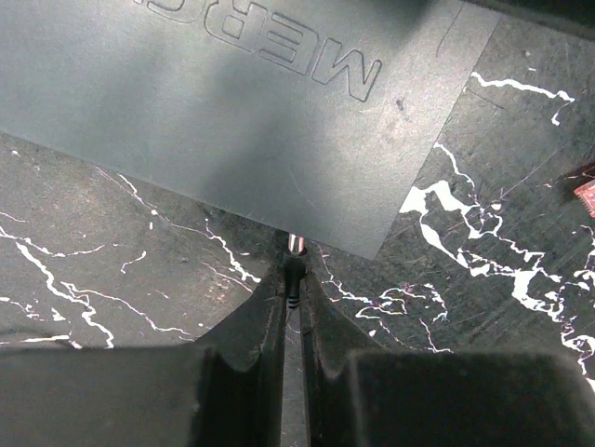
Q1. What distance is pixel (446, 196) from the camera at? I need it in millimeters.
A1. 150 mm or so.

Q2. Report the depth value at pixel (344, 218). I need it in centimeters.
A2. I'd say 12.2 cm.

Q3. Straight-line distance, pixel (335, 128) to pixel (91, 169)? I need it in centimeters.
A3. That's roughly 8.5 cm.

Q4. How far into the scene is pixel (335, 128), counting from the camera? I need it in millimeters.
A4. Somewhere near 113 mm.

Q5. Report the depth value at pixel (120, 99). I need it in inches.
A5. 4.2 in or so.

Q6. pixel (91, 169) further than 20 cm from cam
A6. no

